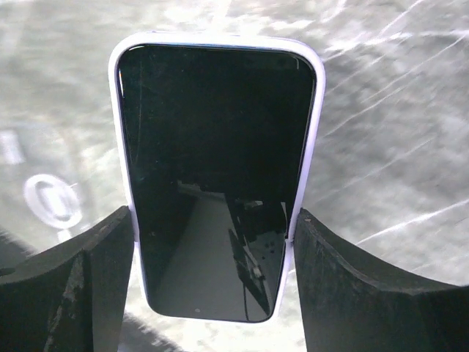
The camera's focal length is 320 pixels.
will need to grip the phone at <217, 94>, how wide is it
7.3 cm

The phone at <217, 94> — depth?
11.2 cm

